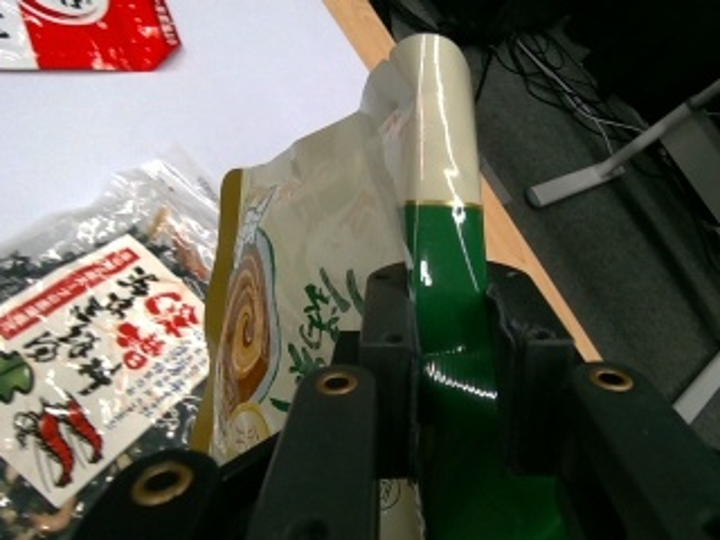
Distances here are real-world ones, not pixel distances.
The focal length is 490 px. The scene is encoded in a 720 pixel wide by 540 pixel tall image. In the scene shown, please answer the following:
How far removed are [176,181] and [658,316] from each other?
5.297ft

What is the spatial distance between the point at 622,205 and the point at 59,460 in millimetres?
1807

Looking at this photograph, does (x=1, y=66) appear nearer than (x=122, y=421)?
No

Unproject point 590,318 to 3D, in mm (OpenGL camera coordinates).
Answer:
(688, -144, -1395)

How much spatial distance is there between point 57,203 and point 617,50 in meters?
2.084

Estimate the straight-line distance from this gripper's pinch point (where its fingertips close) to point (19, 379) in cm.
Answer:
24.5

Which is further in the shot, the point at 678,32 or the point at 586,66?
the point at 586,66

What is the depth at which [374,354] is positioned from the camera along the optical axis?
72 mm

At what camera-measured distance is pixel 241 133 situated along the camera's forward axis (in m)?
0.398

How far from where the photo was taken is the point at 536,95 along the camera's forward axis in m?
1.726

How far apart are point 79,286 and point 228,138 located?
6.37 inches

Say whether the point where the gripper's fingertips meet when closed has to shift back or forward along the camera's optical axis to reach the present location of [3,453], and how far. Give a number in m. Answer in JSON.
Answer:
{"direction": "forward", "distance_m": 0.134}

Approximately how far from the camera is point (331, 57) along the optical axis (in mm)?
468

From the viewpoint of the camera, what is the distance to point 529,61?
179.2cm

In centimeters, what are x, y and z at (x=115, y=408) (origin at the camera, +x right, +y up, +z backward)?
(-12.9, -7.4, -27.0)

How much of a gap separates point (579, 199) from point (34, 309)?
161.9cm

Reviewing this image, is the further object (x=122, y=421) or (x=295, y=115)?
(x=295, y=115)

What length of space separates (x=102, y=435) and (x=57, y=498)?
0.105 feet

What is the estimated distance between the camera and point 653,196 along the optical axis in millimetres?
1760

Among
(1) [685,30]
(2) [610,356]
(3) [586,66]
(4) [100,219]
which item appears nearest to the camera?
(4) [100,219]

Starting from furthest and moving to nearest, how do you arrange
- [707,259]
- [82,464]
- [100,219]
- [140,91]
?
[707,259] > [140,91] > [100,219] > [82,464]

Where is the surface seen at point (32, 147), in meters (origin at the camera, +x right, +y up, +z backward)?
(-0.211, 0.080, -0.335)

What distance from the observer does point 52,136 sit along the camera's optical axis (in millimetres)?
343

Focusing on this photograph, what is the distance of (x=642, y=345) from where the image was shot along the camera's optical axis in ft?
4.700

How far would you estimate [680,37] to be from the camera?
1.619m

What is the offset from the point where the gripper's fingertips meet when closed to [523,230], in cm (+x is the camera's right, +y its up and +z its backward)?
(47.2, 12.7, -131.7)

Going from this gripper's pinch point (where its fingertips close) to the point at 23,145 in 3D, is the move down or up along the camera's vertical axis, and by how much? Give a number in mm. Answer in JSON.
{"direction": "up", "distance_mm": 89}
